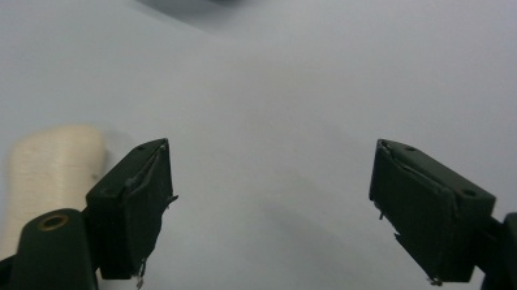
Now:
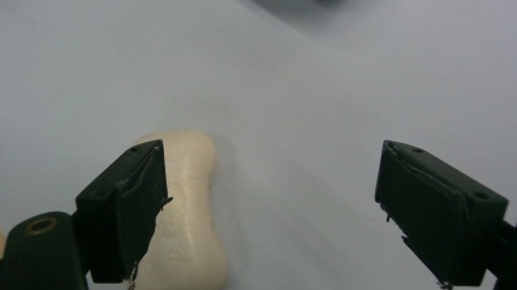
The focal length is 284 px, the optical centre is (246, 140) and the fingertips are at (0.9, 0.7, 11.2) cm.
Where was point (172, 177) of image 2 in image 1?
[42, 166]
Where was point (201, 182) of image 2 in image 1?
[78, 170]
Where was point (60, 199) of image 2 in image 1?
out of view
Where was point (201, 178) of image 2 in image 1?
[78, 166]
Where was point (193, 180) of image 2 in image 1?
[67, 168]
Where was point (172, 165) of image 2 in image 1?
[43, 155]
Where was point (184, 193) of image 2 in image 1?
[55, 180]
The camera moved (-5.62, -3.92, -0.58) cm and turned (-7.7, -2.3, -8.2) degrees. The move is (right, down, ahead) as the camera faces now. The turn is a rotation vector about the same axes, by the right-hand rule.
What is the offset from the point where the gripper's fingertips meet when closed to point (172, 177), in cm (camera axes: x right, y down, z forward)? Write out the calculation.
Same point in image 1: (42, 166)
Lens distortion: small
With the camera's turn undone = (42, 166) rotated by (7.7, 2.3, 8.2) degrees = (59, 100)
Disparity in x = 59 − 172 = -113 px
Pixels from centre = 59 − 246 = -187 px
Depth = (focal length × move right − pixels from centre × move ahead) / disparity = (284 × (-5.62) − (-187) × (-0.58)) / (-113) = (-1596.08 − 108.46) / (-113) = -1704.54 / (-113) = 15.1 cm
Right of the camera = (x − centre x) × depth / focal length = (172 − 246) × 15.1 / 284 = -3.9 cm
Down from the camera = (y − centre y) × depth / focal length = (177 − 140) × 15.1 / 284 = 2.0 cm
Offset = (right, down, depth) − fingertips = (-3.9, 2.0, 15.1) − (0.9, 0.7, 11.2) = (-4.8, 1.3, 3.9) cm
Between the fingers? no
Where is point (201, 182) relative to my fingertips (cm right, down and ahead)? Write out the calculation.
Same point in image 1: (78, 170)
Lens distortion: small
With the camera's turn undone = (78, 170) rotated by (7.7, 2.3, 8.2) degrees = (93, 109)
Disparity in x = 93 − 201 = -108 px
Pixels from centre = 93 − 246 = -153 px
Depth = (focal length × move right − pixels from centre × move ahead) / disparity = (284 × (-5.62) − (-153) × (-0.58)) / (-108) = (-1596.08 − 88.74) / (-108) = -1684.82 / (-108) = 15.6 cm
Right of the camera = (x − centre x) × depth / focal length = (201 − 246) × 15.6 / 284 = -2.5 cm
Down from the camera = (y − centre y) × depth / focal length = (182 − 140) × 15.6 / 284 = 2.3 cm
Offset = (right, down, depth) − fingertips = (-2.5, 2.3, 15.6) − (0.9, 0.7, 11.2) = (-3.4, 1.6, 4.4) cm
Between the fingers? no
